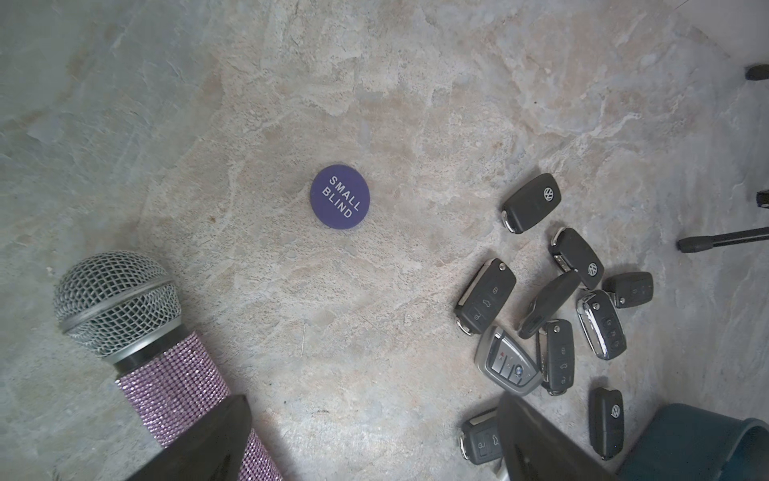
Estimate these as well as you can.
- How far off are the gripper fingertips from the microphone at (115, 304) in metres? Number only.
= 0.134
